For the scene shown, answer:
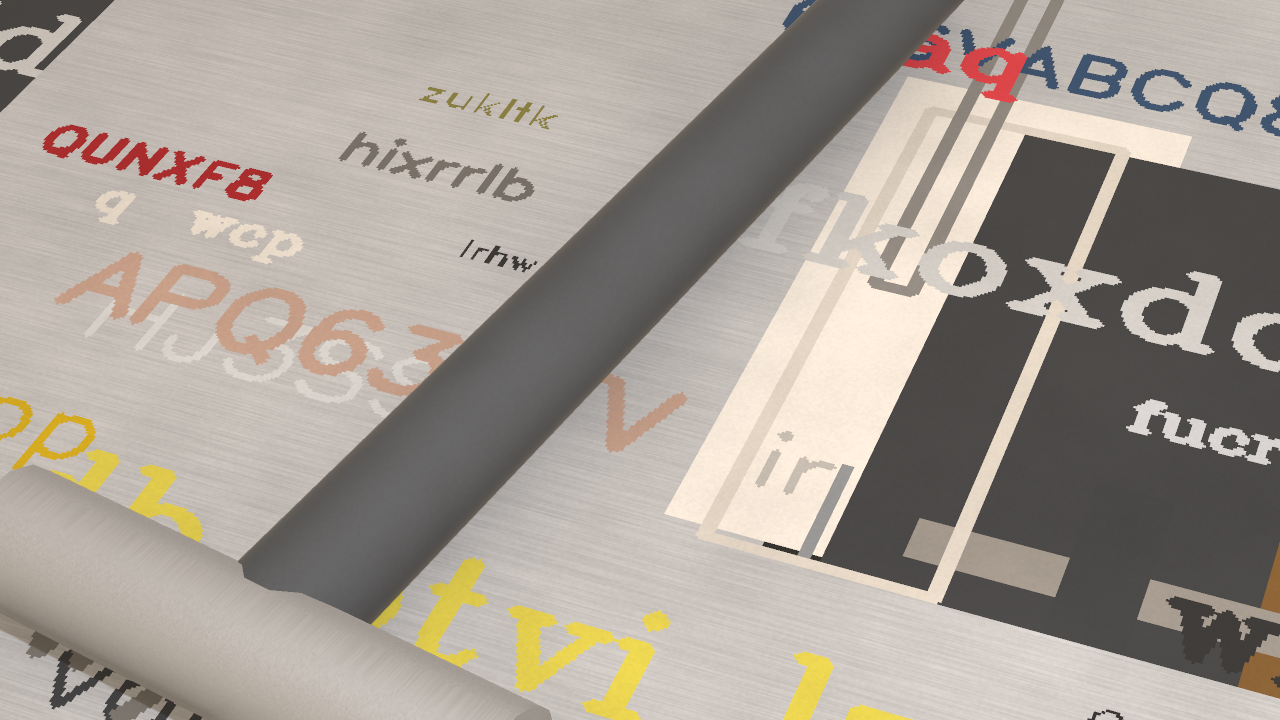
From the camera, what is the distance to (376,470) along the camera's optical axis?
0.44 m

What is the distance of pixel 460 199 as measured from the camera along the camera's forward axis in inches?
21.41

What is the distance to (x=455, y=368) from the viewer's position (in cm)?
46.3

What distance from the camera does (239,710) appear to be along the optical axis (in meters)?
0.41

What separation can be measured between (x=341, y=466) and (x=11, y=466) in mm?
77

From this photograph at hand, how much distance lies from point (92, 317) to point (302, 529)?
10.8 cm

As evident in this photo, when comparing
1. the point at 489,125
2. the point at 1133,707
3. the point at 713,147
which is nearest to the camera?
the point at 1133,707

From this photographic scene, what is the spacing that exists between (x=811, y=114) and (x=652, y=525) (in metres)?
0.11

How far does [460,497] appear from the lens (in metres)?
0.45

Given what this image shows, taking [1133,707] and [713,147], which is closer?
[1133,707]

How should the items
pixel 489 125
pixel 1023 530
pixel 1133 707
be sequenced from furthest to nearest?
pixel 489 125 > pixel 1023 530 > pixel 1133 707

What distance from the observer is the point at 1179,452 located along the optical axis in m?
0.48

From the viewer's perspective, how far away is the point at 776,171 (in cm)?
52.3

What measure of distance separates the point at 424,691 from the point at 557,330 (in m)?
0.10

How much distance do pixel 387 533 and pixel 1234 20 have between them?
27.0 cm

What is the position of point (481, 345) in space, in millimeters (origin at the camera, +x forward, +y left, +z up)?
(468, 30, 3)

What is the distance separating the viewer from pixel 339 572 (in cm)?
42.7

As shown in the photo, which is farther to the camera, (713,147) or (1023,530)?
(713,147)

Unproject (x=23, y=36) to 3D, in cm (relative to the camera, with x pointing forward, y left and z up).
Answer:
(59.5, 14.9, 7.8)

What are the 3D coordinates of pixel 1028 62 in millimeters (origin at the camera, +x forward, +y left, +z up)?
(581, -92, 70)

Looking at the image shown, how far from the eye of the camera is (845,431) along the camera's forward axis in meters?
0.48

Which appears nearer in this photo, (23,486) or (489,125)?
(23,486)

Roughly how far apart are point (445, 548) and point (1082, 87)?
0.20 m
